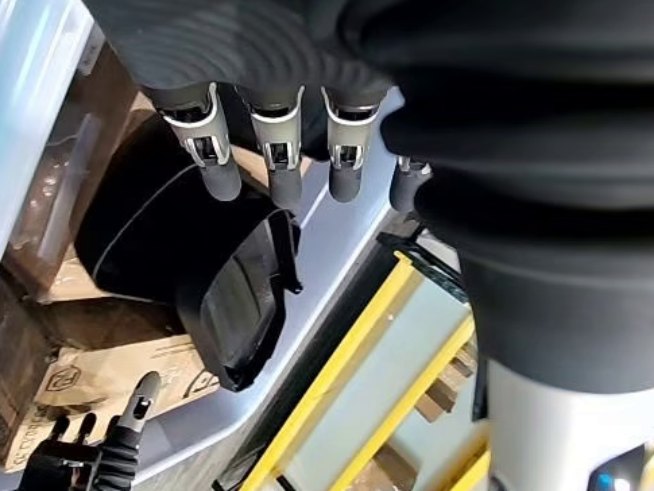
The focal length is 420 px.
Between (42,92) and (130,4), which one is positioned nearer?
(130,4)

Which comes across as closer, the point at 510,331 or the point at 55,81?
the point at 510,331

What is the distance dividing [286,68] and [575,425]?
0.08 metres

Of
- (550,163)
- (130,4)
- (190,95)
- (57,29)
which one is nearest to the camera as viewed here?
(550,163)

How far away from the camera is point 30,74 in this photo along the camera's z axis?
0.461ft

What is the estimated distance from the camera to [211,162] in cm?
15.3

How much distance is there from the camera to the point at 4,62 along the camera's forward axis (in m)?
0.14

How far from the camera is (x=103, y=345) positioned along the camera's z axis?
357 mm

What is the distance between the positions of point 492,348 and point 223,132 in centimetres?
11.3

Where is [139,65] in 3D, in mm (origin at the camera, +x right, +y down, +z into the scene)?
(-40, -38, 93)

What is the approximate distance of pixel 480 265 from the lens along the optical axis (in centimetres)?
6.2

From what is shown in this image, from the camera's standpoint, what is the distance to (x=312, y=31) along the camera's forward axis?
0.07m

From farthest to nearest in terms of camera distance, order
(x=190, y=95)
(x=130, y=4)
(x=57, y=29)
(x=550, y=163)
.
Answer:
(x=57, y=29)
(x=190, y=95)
(x=130, y=4)
(x=550, y=163)

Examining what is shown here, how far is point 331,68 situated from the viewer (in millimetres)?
89

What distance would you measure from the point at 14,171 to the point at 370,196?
1.383ft

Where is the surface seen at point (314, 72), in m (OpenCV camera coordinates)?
(-0.003, -0.035, 0.090)

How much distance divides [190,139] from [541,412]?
0.12 meters

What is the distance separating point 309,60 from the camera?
86 millimetres

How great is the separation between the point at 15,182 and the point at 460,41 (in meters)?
0.17

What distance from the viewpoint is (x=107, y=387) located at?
1.252 ft

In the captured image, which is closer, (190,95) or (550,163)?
(550,163)

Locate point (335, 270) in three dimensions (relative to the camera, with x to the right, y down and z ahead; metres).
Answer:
(0.010, 0.034, 0.558)

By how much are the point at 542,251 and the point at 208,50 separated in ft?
0.23
